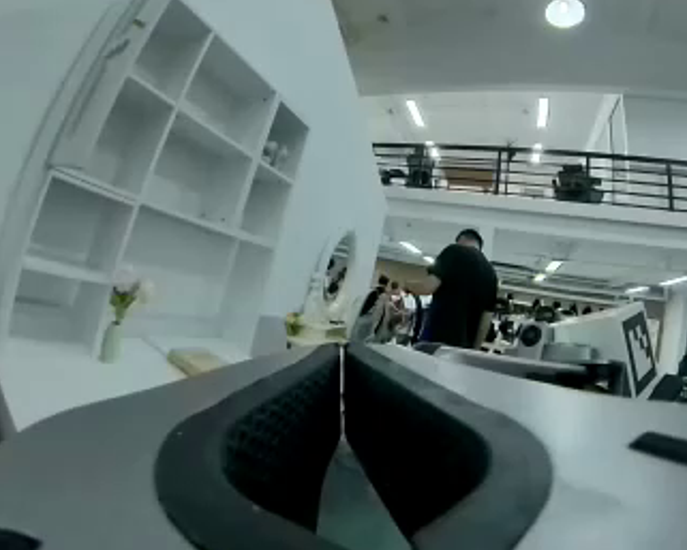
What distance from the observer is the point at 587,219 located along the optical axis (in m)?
4.079

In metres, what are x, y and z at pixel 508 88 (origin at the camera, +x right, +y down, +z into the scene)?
(3.263, -3.435, 5.150)

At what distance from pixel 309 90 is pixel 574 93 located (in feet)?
21.503

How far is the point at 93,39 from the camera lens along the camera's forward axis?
709 millimetres

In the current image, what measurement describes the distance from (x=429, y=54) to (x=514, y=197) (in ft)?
11.840

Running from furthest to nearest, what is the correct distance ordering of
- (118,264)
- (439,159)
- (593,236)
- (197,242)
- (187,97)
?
1. (439,159)
2. (593,236)
3. (197,242)
4. (187,97)
5. (118,264)

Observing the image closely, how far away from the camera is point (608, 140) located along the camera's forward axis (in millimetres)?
5169

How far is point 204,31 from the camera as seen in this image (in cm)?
88.8

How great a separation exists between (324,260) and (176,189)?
1.392 m

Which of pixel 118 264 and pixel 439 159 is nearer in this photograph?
pixel 118 264

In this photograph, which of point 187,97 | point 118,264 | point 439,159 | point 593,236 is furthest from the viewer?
point 439,159

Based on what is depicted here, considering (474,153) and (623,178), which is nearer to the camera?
(623,178)

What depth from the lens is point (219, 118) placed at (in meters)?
1.327

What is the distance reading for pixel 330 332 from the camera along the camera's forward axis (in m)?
2.529

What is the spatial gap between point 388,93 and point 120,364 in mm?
6920

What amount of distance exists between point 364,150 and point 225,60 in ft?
6.256

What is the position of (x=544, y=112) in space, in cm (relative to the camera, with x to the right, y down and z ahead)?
(467.7, -346.8, 605.0)

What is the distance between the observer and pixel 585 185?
453.5 cm

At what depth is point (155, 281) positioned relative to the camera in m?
1.314

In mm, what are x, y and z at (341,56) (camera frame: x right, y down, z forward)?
(-11, -1679, 2128)

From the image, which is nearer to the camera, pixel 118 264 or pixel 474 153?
pixel 118 264

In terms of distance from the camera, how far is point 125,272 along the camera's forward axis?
3.015 ft

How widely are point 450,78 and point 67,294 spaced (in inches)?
267.35
